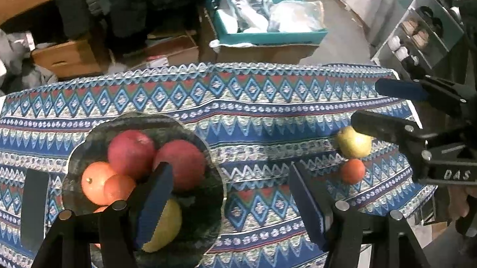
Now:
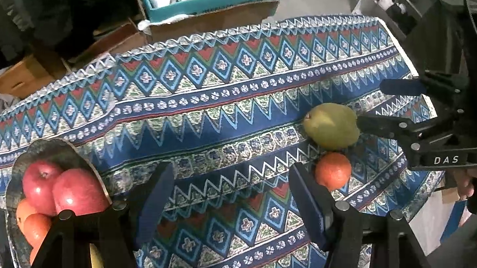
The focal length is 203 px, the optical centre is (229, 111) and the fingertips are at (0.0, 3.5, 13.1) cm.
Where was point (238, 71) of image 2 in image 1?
[296, 96]
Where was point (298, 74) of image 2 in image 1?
[333, 105]
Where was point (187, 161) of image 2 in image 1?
[263, 149]
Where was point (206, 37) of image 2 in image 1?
[277, 67]
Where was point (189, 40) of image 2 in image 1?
[265, 66]
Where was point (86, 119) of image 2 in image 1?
[176, 106]
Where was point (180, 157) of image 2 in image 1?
[259, 146]
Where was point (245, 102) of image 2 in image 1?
[299, 117]
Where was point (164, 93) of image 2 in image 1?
[248, 100]
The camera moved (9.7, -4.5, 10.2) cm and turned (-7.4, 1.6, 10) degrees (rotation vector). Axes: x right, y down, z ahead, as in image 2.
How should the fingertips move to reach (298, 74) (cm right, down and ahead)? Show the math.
In image 1: (333, 105)
Lens distortion: too large to triangulate
Estimated depth ≈ 29.8 cm
Right of the camera ≈ 10.7 cm
Down from the camera ≈ -5.8 cm
Offset = (right, down, depth) - fingertips = (10.7, -5.8, 29.8) - (0.0, 3.5, 13.1) = (10.7, -9.3, 16.7) cm
Would the fingertips close on that exact spot? no
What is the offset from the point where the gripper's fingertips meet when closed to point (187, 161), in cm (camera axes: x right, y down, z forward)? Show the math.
In image 1: (263, 149)
Lens distortion: small
Corrected for the turn = (263, 149) rotated by (7.4, -1.6, -10) degrees = (260, 117)
Shift in x = 260 - 187 = 73 px
Pixels from centre = 260 - 229 = 31 px
Depth = (focal length * move right - pixels from centre * move ahead) / shift = (203 * 9.7 - 31 * 10.2) / 73 = (1969.1 - 316.2) / 73 = 1652.9 / 73 = 22.6 cm
Right of the camera ≈ -4.9 cm
Down from the camera ≈ 5.8 cm
Offset = (right, down, depth) - fingertips = (-4.9, 5.8, 22.6) - (0.0, 3.5, 13.1) = (-4.9, 2.3, 9.5) cm
Would the fingertips close on that exact spot? no
